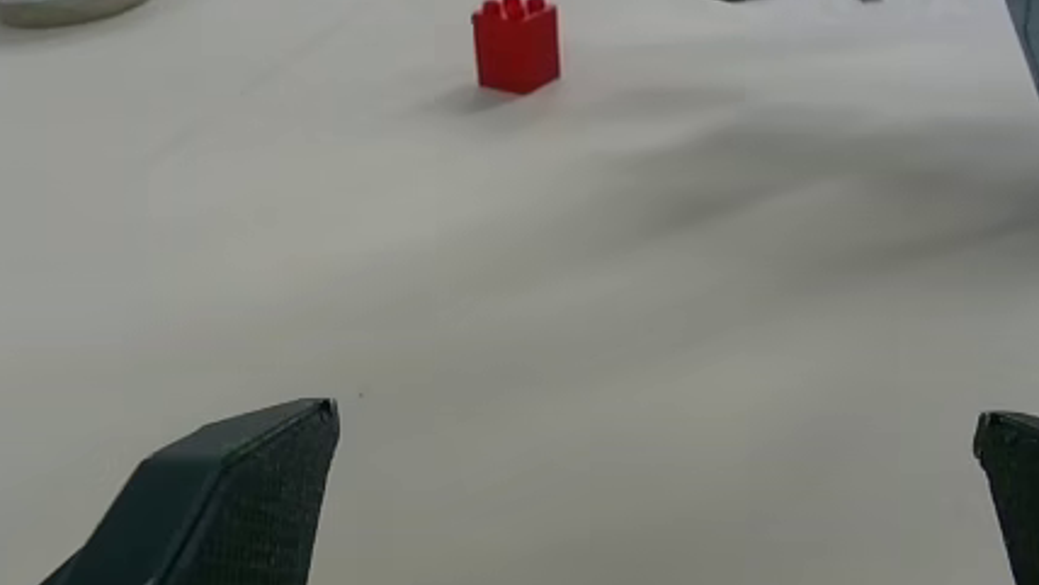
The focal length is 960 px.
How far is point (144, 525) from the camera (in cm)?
6.9
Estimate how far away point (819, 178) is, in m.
0.38
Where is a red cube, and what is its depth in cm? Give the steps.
Pixel: (515, 42)
Edge pixels: (473, 46), (558, 39)
Span in pixels = sqrt((558 - 473)^2 + (46 - 39)^2) = 85 px
Physical span ≈ 4.2 cm
Depth = focal length * physical span / span in pixels = 960 * 4.2 / 85 = 47.4 cm
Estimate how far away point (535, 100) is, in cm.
46.8
